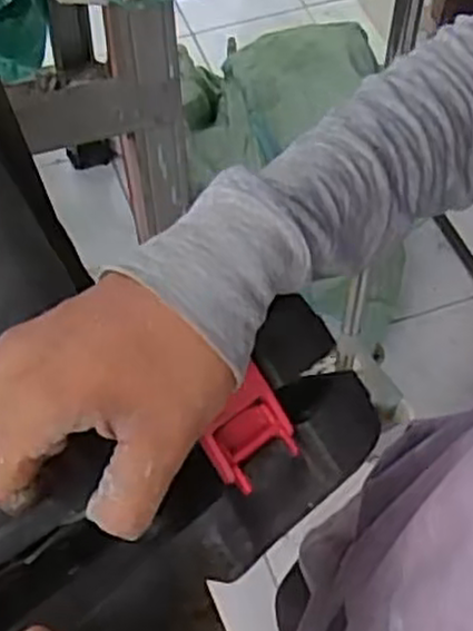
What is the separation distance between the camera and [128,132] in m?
1.108

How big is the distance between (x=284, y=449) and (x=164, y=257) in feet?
0.334

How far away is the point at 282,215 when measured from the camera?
0.306 meters

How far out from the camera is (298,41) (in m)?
1.442

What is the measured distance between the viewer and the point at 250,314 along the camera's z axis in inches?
12.12

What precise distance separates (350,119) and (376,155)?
0.022 metres

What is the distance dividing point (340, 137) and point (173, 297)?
98 millimetres

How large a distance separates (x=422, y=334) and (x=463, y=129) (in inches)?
48.94

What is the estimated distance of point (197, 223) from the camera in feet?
1.046

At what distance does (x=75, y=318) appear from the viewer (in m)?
0.310

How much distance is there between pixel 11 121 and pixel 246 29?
136.2 cm

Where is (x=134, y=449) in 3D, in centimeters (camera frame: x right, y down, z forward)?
(-3.7, 4.7, 29.6)

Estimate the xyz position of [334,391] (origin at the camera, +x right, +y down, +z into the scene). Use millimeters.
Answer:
(42, 33, 372)

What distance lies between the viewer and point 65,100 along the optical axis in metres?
1.058

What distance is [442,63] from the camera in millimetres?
366

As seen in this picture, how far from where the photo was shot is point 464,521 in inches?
11.85

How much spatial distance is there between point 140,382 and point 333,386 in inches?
4.31

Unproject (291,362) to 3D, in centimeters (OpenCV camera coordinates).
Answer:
(2.3, 1.9, 35.6)
